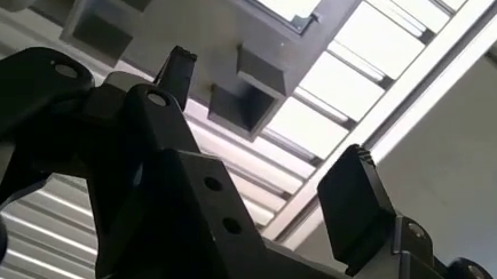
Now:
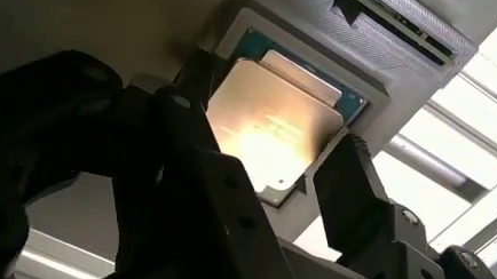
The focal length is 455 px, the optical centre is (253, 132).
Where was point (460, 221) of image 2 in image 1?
[419, 59]
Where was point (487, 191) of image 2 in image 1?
[435, 35]
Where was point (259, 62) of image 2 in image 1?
out of view
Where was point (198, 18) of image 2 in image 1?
out of view
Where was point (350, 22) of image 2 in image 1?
out of view
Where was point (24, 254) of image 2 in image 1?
hidden
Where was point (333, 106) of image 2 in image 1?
out of view
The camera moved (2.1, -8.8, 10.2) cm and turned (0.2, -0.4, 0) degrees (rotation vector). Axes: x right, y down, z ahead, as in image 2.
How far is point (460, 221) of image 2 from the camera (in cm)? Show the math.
In image 1: (419, 59)
Lens distortion: small
Corrected for the turn = (419, 59) rotated by (-0.2, 0.4, 0) degrees = (423, 60)
Disparity in y = 60 - 221 = -161 px
Pixels from centre = 60 - 132 = -72 px
Depth = (focal length · move down - pixels from centre · move ahead) / disparity = (455 · (-8.8) - (-72) · 10.2) / (-161) = (-4004 - (-734.4)) / (-161) = -3269.6 / (-161) = 20.3 cm
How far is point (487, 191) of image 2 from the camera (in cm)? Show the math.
In image 1: (435, 35)
Lens distortion: small
Corrected for the turn = (435, 35) rotated by (-0.2, 0.4, 0) degrees = (439, 36)
Disparity in y = 36 - 191 = -155 px
Pixels from centre = 36 - 132 = -96 px
Depth = (focal length · move down - pixels from centre · move ahead) / disparity = (455 · (-8.8) - (-96) · 10.2) / (-155) = (-4004 - (-979.2)) / (-155) = -3024.8 / (-155) = 19.5 cm
